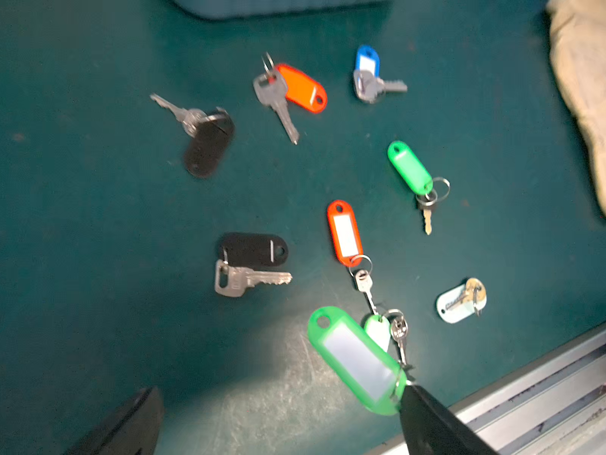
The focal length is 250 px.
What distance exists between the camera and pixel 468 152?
0.25 metres

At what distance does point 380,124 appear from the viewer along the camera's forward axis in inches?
8.75

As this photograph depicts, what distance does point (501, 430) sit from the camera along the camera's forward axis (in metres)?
0.21

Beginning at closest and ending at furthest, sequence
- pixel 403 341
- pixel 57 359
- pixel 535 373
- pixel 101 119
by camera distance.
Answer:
1. pixel 57 359
2. pixel 101 119
3. pixel 403 341
4. pixel 535 373

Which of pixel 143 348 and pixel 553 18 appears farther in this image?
pixel 553 18

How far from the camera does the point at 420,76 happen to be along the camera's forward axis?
0.800 ft

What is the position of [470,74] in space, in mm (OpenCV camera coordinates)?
(158, -136, 263)

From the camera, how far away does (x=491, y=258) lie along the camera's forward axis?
0.24 m

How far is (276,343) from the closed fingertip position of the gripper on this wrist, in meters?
0.08

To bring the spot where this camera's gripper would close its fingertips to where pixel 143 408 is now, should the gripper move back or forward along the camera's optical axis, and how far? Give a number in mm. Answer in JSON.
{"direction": "back", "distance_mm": 19}

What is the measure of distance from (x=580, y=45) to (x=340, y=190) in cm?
31.6

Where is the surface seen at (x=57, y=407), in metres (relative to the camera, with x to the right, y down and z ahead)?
(-0.138, 0.094, 0.127)

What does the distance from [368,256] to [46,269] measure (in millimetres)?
210

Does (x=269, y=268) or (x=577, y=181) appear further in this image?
(x=577, y=181)

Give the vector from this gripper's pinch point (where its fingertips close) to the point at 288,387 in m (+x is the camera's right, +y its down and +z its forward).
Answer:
(-0.002, 0.047, 0.075)

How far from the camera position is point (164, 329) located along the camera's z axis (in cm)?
15.0

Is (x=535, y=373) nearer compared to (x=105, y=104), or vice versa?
(x=105, y=104)

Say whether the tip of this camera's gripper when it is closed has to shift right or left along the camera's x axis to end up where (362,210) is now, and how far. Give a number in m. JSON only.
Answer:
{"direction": "right", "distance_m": 0.054}

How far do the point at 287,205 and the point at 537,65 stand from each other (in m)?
0.31

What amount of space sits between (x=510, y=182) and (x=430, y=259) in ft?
0.39

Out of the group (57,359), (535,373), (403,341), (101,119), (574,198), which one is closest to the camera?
(57,359)

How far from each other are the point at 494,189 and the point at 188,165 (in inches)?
10.41

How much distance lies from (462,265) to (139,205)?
0.25 m

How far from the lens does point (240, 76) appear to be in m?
0.19

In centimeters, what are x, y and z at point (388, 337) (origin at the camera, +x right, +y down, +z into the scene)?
(6.2, 7.7, 19.2)

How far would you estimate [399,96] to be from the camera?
233mm

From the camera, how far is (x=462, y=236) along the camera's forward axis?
231mm
